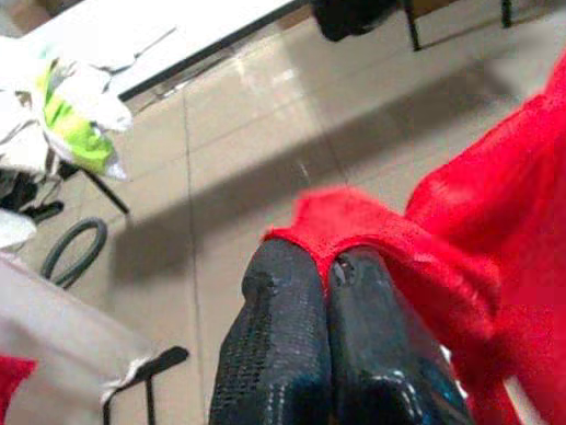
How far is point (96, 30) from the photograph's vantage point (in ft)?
2.844

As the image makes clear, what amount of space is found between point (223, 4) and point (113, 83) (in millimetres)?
252

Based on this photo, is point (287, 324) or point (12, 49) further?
point (12, 49)

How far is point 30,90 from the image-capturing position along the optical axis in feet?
2.615

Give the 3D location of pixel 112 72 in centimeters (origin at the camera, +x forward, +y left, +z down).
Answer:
(81.1, 31.8, -25.9)

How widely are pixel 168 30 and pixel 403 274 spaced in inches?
33.51

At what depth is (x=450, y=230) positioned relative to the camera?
11.5cm

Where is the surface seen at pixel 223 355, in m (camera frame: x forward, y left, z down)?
(0.065, 0.009, 0.021)

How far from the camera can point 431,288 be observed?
0.102 metres

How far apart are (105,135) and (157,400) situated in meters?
0.718

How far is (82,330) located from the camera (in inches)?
40.02

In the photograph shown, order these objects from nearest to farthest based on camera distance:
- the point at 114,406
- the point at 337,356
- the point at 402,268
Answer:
the point at 337,356 → the point at 402,268 → the point at 114,406

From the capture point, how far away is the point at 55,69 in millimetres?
759

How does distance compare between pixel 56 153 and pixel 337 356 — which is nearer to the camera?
pixel 337 356

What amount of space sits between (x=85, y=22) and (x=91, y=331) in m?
0.753

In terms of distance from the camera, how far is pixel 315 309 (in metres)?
0.067

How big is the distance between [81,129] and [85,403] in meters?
0.698

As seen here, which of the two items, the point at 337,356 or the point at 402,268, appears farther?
the point at 402,268

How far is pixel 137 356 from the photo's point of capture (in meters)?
1.164

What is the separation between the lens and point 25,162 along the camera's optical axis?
74.3 cm

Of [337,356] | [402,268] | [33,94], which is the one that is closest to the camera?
[337,356]

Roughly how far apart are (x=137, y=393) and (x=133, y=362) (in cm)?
8.3

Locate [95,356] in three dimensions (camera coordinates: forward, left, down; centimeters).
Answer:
(105.7, 45.7, 35.1)
